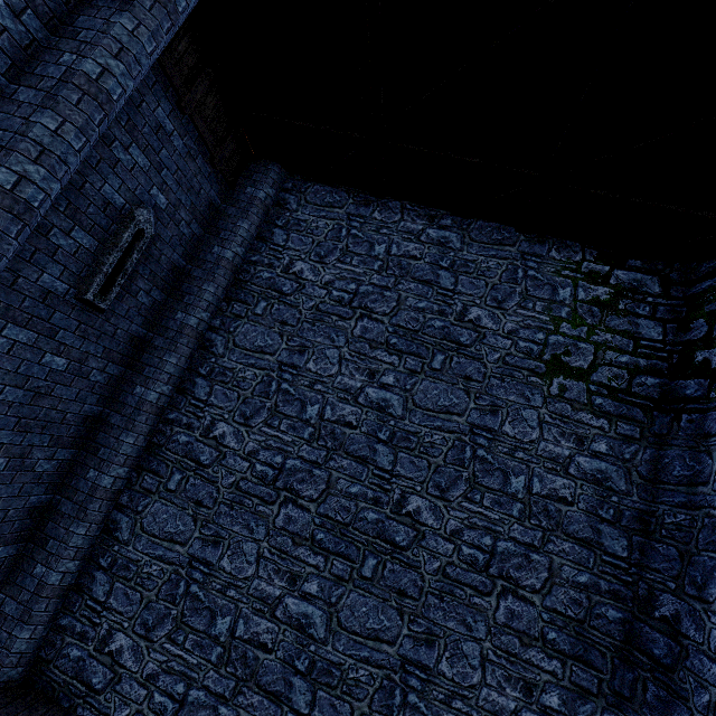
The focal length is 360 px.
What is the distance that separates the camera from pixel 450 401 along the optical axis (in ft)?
20.0

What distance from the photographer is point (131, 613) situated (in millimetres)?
5527

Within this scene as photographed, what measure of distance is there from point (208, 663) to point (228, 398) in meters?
3.94

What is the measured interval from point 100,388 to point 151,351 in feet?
3.23

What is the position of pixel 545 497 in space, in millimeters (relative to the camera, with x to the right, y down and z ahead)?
(2891, 2149, 5523)

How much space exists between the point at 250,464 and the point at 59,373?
10.2 ft

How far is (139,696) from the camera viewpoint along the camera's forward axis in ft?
17.0

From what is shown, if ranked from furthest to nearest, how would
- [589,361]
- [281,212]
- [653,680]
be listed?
[281,212] → [589,361] → [653,680]

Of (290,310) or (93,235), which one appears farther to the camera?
(290,310)

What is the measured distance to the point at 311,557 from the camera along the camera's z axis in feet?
18.2

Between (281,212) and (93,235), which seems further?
(281,212)

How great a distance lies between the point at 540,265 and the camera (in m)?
6.71

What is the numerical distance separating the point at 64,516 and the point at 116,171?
5.38 metres

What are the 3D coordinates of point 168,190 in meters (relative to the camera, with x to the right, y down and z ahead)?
(-3.20, -2.82, 6.04)

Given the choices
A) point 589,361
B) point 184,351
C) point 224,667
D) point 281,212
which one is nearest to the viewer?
point 224,667

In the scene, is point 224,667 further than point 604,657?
Yes

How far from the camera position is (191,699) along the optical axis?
5.12 metres

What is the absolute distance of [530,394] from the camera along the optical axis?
6.01m

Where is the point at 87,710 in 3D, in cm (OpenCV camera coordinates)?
(-391, 511, 519)

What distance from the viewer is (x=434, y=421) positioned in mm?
6016

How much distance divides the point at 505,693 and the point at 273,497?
13.7 ft

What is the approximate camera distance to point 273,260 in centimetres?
727

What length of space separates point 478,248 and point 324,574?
20.6ft
